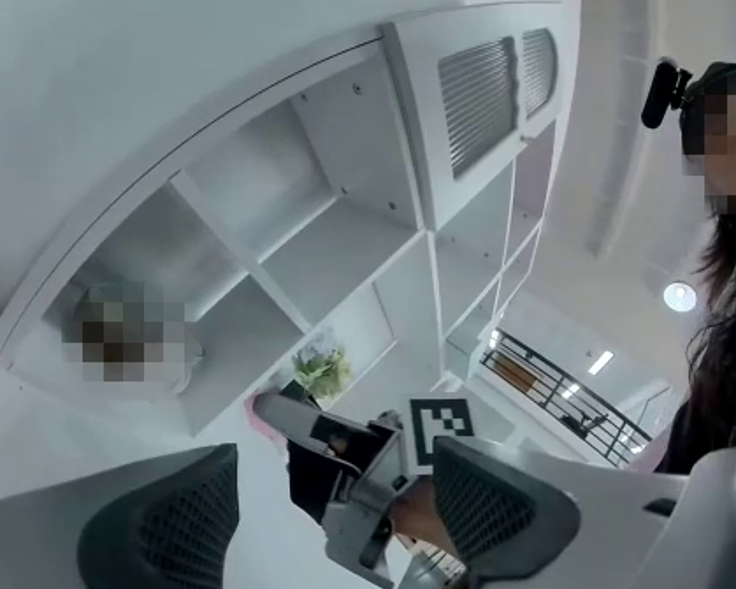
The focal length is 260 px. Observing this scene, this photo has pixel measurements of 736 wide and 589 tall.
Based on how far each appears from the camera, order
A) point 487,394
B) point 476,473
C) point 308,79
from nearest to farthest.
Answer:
point 476,473, point 308,79, point 487,394

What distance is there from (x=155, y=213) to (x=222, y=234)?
0.796 ft

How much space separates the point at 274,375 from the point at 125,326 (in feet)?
1.59

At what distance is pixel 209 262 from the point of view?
0.45 meters

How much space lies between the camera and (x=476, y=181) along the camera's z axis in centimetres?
46.2

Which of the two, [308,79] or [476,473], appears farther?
[308,79]

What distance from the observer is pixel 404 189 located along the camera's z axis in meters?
0.39

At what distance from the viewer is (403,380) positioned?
40.15 inches

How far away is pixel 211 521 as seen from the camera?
0.175 ft

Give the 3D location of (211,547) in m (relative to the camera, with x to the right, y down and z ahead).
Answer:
(-0.046, 0.078, 0.051)

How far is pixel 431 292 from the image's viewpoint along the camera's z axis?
1.958ft

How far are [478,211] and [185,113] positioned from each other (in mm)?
751

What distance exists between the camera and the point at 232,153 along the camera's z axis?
0.39 m

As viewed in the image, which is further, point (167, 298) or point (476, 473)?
point (167, 298)

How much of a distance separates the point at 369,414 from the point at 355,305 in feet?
1.49

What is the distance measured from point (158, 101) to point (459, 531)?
0.31 m

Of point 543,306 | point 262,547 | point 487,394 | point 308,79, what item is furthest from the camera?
point 543,306

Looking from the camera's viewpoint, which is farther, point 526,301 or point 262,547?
point 526,301

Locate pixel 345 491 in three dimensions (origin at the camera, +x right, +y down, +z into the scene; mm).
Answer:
(-14, 152, 173)

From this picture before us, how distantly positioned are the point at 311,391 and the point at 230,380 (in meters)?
0.44

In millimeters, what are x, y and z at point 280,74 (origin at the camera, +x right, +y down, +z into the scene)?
(-71, -197, 192)

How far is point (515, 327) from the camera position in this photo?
5.68 meters

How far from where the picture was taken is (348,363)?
33.25 inches
